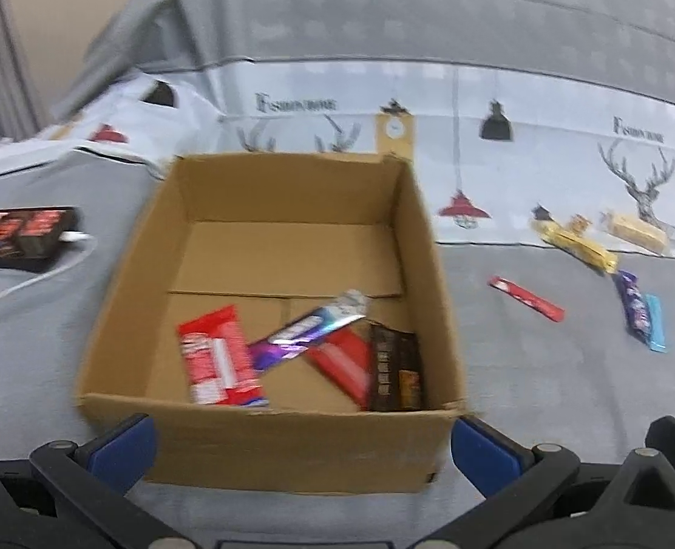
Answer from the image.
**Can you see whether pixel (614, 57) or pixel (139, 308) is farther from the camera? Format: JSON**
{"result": "pixel (614, 57)"}

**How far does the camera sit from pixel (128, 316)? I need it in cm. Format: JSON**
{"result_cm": 38.1}

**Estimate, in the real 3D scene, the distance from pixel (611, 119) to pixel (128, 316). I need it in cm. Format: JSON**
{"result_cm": 80.0}

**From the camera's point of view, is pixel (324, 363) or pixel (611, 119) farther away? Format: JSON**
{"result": "pixel (611, 119)"}

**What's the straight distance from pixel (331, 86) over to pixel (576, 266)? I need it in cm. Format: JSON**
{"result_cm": 45.6}

